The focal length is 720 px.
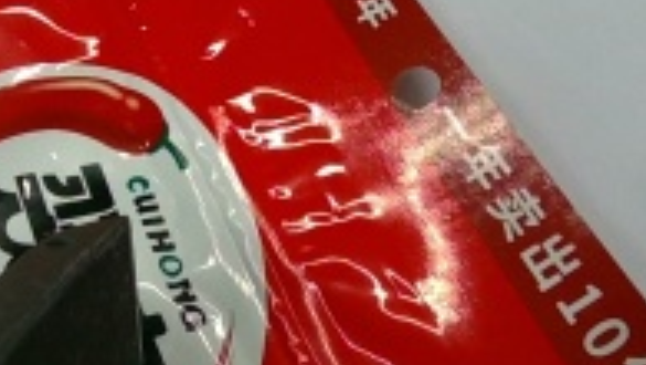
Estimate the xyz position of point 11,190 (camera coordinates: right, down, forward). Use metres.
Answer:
(-0.052, 0.001, 0.122)

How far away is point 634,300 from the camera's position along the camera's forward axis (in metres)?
0.093

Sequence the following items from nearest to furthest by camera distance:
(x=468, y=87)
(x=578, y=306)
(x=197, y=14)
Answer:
(x=578, y=306), (x=468, y=87), (x=197, y=14)

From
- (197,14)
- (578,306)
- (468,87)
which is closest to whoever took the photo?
(578,306)

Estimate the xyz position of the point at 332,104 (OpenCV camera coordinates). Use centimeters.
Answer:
(0.2, -1.3, 12.2)

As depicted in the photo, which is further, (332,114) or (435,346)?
(332,114)

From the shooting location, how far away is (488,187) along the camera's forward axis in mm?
108

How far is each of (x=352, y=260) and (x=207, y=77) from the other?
45 millimetres

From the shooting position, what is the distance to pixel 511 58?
0.134m

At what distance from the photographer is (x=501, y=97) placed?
130 mm

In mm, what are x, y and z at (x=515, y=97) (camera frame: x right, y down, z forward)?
(35, -15, 130)

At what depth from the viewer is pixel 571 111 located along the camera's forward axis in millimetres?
128

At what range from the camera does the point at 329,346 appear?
103mm

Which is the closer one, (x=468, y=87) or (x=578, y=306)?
(x=578, y=306)

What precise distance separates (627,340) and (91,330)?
0.066 m

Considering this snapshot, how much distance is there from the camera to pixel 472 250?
0.342 ft

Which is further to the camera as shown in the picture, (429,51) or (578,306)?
(429,51)

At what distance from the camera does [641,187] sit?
120 millimetres

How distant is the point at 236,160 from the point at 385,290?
0.034 m

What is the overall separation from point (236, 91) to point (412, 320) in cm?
5.2

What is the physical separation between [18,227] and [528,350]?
8.2 centimetres

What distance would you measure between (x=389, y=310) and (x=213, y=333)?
2.6 cm

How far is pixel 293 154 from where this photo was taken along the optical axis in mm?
119
